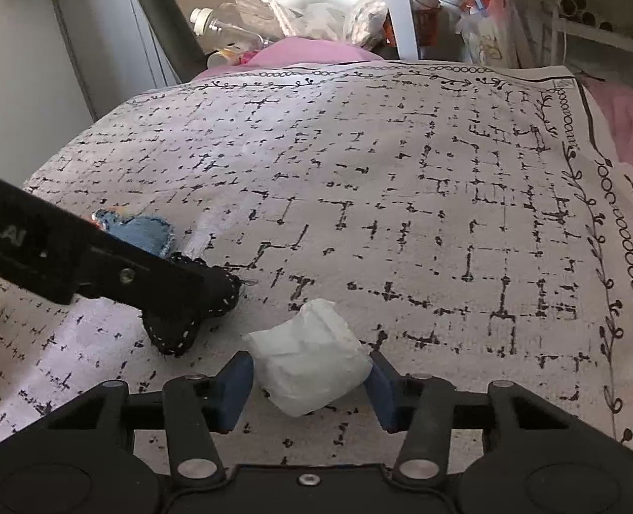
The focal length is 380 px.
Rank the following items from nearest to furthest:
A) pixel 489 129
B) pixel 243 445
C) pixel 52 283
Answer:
pixel 52 283 → pixel 243 445 → pixel 489 129

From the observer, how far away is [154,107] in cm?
52.0

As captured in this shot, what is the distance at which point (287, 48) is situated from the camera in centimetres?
63.5

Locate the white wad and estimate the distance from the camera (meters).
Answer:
(309, 358), 0.125 meters

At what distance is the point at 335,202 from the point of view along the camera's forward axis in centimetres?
25.2

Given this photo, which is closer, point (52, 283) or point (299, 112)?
point (52, 283)

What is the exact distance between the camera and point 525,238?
0.20m

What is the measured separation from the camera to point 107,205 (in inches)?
13.26

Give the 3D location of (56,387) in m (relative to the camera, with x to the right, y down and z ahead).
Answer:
(-0.155, 0.077, 0.176)

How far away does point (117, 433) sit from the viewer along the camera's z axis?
6.3 centimetres

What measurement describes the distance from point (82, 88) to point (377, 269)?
176.2cm

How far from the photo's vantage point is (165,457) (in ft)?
0.45

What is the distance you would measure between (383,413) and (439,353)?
0.07 metres

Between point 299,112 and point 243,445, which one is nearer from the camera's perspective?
point 243,445

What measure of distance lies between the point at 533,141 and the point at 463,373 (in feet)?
0.81

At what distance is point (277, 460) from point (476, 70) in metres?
0.48

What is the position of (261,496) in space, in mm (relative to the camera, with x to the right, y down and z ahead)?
(-8, 37, 49)

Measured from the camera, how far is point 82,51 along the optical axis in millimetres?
1223
